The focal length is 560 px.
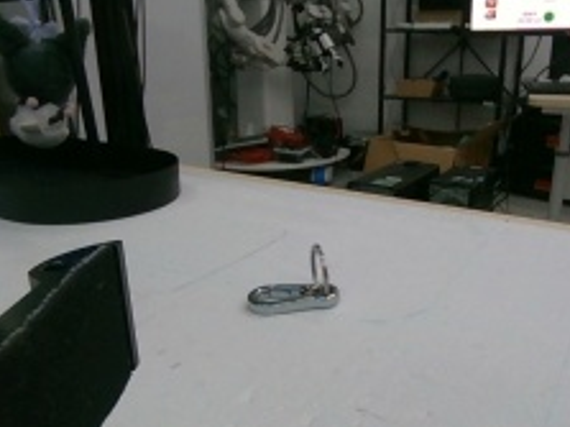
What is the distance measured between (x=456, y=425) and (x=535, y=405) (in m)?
0.035

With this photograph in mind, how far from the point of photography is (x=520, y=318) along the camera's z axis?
269mm

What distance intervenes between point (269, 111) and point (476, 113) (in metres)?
1.178

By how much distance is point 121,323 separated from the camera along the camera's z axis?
0.086 metres

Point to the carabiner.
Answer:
[297,292]

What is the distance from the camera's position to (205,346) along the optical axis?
257mm

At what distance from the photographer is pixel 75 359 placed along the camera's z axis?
0.243 ft

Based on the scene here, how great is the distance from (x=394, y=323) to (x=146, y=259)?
0.569 ft

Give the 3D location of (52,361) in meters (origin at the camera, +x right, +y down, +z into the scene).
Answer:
(-0.028, 0.018, 0.070)

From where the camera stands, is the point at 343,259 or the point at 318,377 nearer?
the point at 318,377

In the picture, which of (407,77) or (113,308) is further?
(407,77)

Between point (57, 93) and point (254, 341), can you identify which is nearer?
point (254, 341)

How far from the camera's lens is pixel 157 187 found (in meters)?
0.468

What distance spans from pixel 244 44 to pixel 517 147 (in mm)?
1486

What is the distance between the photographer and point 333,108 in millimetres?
3595

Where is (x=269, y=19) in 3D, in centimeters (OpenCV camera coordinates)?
(-7.1, -99.0, 289.9)

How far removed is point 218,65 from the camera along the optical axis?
2983 millimetres

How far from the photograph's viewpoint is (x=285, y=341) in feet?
0.847
